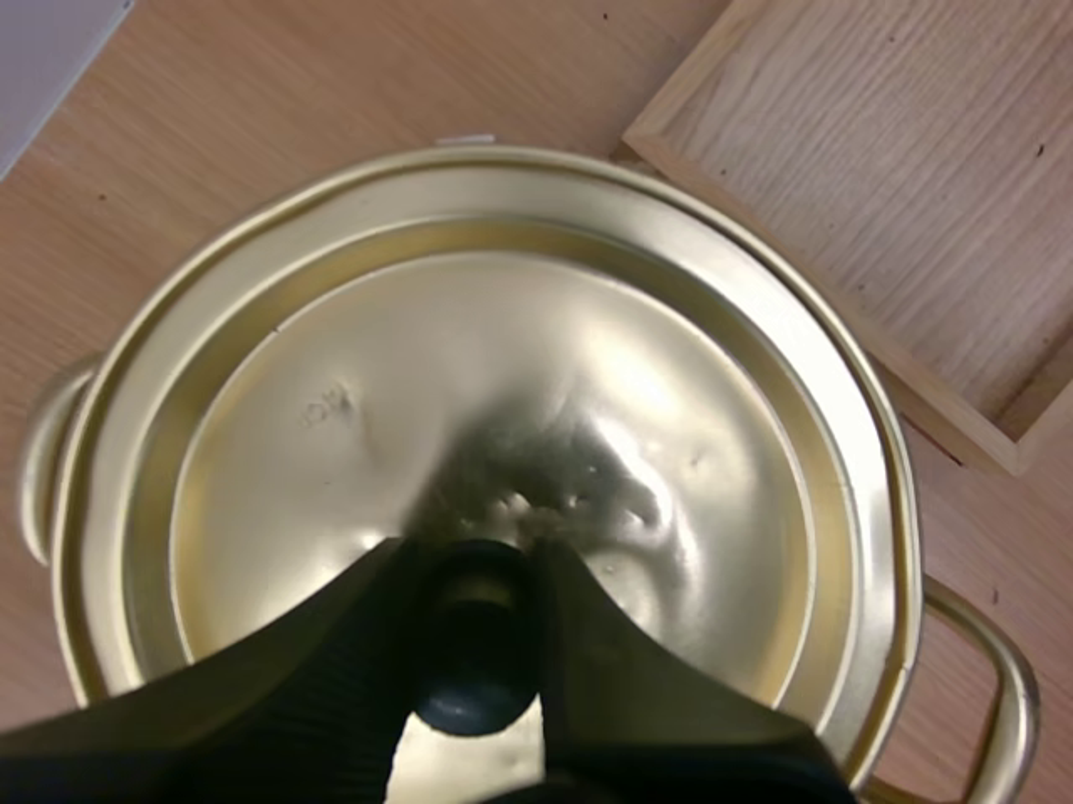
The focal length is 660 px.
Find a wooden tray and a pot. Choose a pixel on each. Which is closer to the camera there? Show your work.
Wooden tray: at (892, 138), depth ~ 20.6 cm
Pot: at (463, 342), depth ~ 12.3 cm
Depths: 12.3 < 20.6
Closer: pot
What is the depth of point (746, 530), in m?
0.129
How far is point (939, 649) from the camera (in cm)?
22.9
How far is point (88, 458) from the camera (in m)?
0.117
